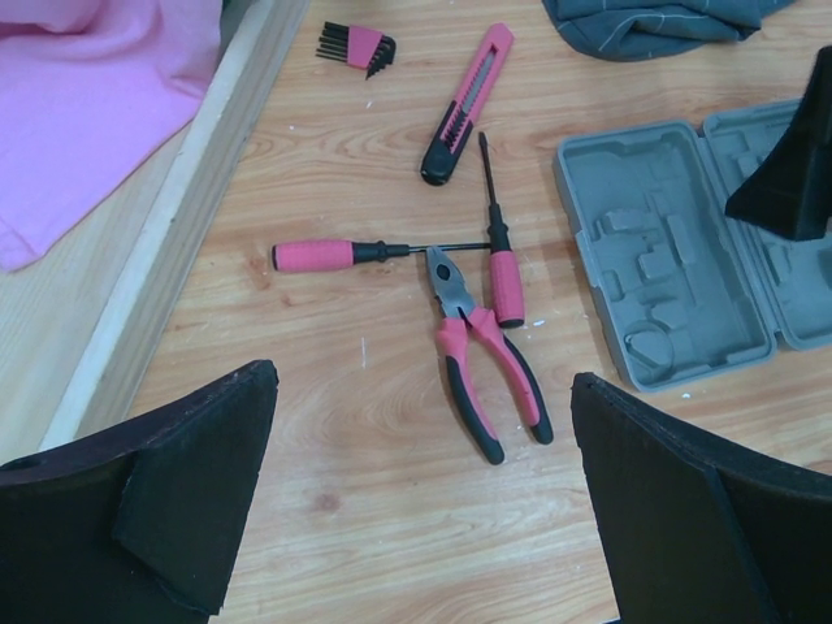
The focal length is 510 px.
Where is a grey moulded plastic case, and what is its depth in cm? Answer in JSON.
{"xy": [700, 293], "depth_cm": 39.4}
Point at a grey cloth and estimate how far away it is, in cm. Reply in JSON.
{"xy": [605, 29], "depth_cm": 41.9}
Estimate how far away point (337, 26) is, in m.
0.412
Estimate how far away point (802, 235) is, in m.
0.289
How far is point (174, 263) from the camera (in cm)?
33.5
